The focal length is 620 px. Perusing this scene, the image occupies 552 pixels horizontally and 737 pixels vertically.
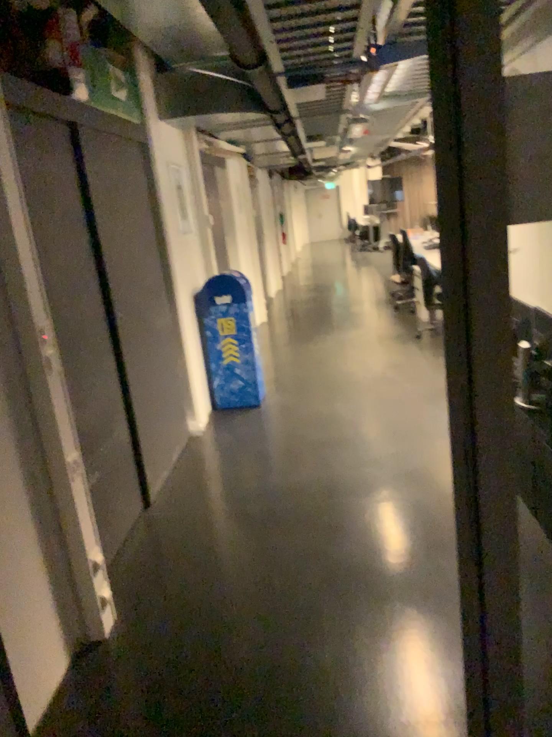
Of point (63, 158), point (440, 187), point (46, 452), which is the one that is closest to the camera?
point (440, 187)

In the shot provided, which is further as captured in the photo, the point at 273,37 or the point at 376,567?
the point at 376,567

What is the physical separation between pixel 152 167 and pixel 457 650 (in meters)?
3.30

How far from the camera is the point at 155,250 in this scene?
394 cm

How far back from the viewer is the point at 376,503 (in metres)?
3.12

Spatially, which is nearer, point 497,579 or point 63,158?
point 497,579

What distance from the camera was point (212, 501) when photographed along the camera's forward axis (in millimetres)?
3391

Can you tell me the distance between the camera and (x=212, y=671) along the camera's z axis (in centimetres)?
212

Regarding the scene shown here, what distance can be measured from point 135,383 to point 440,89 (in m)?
2.71

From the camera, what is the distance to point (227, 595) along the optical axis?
2520mm

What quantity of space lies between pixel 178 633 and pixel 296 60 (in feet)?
7.44

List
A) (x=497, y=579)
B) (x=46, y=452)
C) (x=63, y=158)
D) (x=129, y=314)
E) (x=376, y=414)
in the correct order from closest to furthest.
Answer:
1. (x=497, y=579)
2. (x=46, y=452)
3. (x=63, y=158)
4. (x=129, y=314)
5. (x=376, y=414)

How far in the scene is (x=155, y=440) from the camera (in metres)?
3.56

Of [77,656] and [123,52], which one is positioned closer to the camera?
[77,656]

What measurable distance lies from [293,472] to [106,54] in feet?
8.30

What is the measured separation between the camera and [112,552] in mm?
2834

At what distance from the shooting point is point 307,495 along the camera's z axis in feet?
10.9

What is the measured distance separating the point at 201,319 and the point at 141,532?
2.14 m

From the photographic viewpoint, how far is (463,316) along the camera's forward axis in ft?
3.14

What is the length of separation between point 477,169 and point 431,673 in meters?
1.71

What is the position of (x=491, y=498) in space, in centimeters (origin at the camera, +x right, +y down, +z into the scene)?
(35, 22, 100)

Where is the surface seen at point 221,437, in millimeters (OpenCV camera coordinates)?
(-375, 542, 4328)

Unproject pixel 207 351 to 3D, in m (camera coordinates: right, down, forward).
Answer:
(-0.54, -0.07, 4.87)
